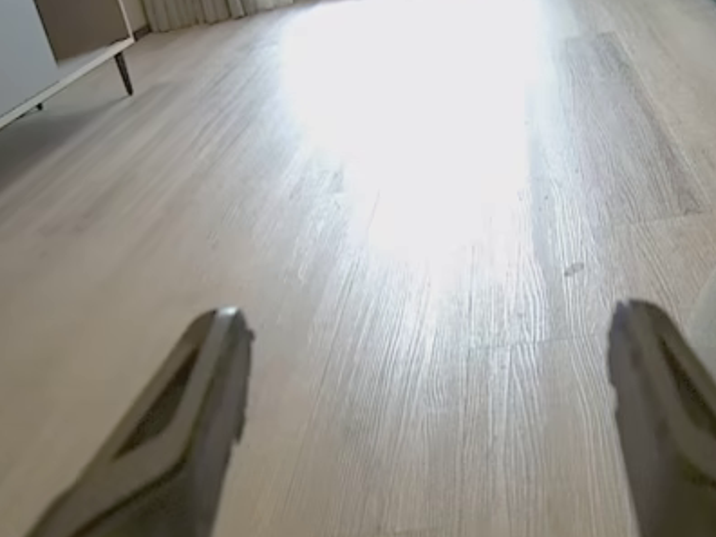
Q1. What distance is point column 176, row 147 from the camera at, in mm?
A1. approx. 2100 millimetres

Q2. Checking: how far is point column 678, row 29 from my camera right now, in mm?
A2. approx. 2072 millimetres

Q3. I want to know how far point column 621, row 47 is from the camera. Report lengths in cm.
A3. approx. 203.6 centimetres

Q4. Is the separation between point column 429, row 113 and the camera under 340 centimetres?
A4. yep

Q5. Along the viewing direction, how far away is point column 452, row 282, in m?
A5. approx. 1.247 metres

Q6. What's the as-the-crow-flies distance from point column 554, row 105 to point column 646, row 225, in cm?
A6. approx. 59.7 centimetres

